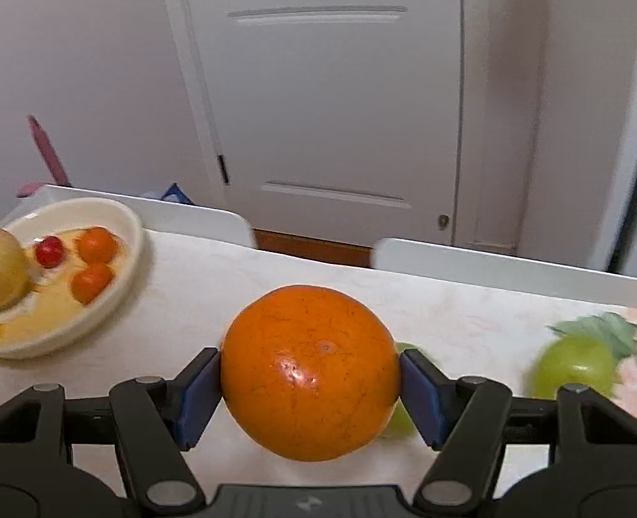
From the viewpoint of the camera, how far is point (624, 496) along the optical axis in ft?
0.161

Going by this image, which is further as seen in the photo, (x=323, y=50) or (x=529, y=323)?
(x=323, y=50)

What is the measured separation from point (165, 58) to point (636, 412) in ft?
4.486

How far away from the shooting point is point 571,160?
0.507 metres

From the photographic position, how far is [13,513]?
45 mm

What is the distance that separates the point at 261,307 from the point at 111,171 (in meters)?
1.164

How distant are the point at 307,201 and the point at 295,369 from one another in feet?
4.593

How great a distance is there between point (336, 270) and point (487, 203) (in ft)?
3.355

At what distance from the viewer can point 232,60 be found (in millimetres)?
1248

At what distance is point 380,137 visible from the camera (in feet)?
4.110

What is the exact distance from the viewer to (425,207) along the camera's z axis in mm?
1352

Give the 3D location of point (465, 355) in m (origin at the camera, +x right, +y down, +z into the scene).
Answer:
(0.097, 0.063, 0.293)

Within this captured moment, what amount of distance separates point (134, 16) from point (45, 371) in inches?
43.21

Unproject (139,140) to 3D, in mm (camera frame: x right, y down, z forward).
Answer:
(-500, -331, 1218)

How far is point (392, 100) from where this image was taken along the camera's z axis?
1.164 metres

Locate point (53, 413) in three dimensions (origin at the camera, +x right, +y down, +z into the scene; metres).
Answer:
(-0.050, 0.030, 0.075)

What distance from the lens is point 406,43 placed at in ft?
3.436

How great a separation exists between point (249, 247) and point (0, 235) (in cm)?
22.7

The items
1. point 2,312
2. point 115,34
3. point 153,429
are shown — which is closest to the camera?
point 153,429

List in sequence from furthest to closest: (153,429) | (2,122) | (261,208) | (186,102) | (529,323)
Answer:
(261,208) → (186,102) → (2,122) → (529,323) → (153,429)

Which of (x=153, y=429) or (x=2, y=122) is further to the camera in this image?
(x=2, y=122)

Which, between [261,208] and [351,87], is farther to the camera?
[261,208]

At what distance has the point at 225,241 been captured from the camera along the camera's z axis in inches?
15.68
